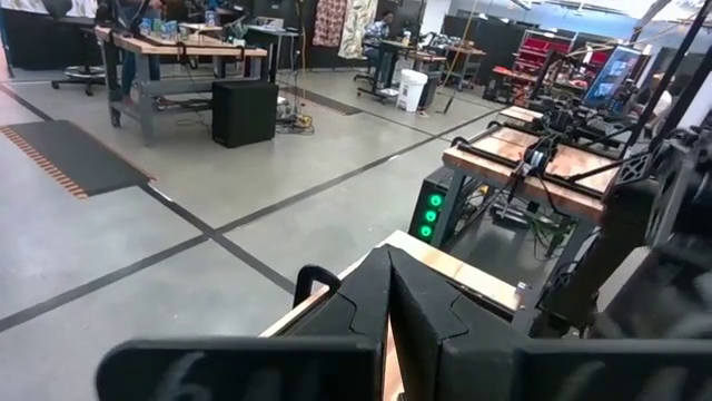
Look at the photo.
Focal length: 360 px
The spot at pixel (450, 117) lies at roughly 5.93 metres from the camera.
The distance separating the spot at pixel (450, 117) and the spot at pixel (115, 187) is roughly 4.87 metres.
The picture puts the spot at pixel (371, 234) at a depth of 2.56 metres.
